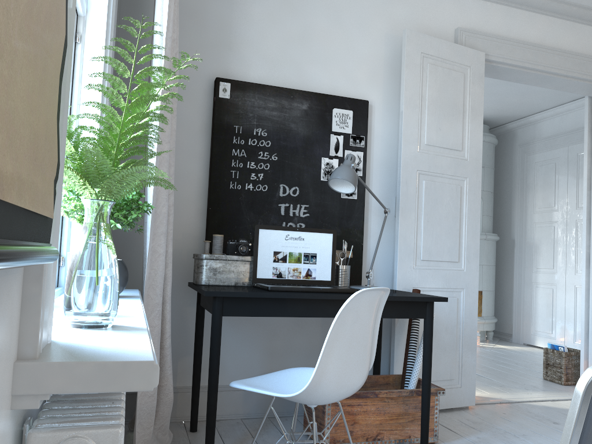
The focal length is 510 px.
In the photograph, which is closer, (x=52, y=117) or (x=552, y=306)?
(x=52, y=117)

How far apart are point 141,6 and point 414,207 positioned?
76.3 inches

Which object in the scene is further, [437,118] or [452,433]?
[437,118]

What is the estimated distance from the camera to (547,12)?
12.1 feet

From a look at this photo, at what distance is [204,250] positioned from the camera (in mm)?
2639

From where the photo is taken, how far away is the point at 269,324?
298 centimetres

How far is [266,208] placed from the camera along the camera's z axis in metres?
2.94

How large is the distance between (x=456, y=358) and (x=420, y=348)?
1.90 feet

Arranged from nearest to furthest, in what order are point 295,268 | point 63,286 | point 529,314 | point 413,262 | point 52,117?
point 52,117
point 63,286
point 295,268
point 413,262
point 529,314

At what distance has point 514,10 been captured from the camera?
361 cm

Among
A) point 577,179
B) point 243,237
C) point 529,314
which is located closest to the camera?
point 243,237

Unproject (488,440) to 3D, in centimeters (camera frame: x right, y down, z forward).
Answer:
(102, 110, 270)

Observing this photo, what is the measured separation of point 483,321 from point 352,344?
5.00 meters

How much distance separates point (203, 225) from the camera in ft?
9.46

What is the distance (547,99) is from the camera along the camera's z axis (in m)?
5.70

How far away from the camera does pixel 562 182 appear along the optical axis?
5838 millimetres

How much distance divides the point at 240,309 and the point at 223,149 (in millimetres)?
1057

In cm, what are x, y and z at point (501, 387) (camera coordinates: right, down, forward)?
(158, 120, 394)

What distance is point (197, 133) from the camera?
9.49 ft

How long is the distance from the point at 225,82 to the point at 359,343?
1.78 meters

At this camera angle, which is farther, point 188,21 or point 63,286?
point 188,21

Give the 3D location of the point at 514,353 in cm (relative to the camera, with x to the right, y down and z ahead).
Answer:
(238, 133, 557)

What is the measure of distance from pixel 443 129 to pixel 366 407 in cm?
179
